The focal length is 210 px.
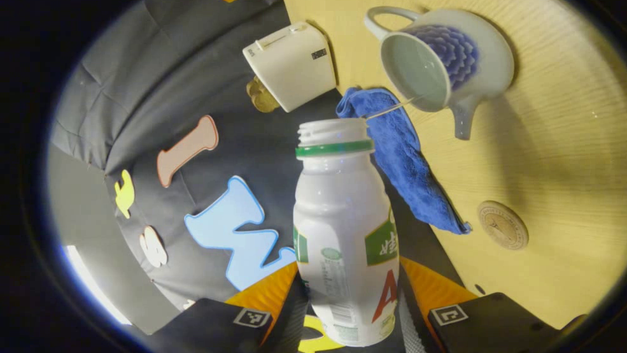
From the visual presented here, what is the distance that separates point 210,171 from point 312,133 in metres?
0.595

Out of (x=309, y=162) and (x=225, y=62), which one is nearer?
(x=309, y=162)

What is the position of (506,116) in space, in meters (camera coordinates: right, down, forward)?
(0.166, -0.062, 0.110)

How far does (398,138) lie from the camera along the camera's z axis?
32.8cm

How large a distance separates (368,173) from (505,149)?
169 mm

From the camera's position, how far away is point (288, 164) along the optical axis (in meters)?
0.560

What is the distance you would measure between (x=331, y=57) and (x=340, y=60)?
0.042 meters

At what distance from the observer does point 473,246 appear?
0.303 m

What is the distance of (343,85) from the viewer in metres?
0.490

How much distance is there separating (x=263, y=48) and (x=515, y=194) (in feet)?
1.888

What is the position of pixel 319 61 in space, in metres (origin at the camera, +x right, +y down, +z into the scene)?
(0.004, -0.310, 0.415)

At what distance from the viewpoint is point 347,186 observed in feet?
0.284

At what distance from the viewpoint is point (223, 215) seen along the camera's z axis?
0.576 metres

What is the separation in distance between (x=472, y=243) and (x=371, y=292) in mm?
374

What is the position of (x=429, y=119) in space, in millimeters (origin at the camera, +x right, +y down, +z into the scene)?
(157, -90, 236)

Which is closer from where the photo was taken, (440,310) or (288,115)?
(440,310)

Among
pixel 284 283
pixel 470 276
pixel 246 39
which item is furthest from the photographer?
pixel 246 39

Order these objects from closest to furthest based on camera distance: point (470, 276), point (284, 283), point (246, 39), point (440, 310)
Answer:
1. point (440, 310)
2. point (284, 283)
3. point (470, 276)
4. point (246, 39)

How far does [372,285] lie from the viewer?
0.290ft

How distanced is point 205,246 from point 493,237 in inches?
30.08

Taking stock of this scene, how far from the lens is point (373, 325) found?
0.096 meters

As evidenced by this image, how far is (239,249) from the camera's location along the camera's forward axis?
0.561m
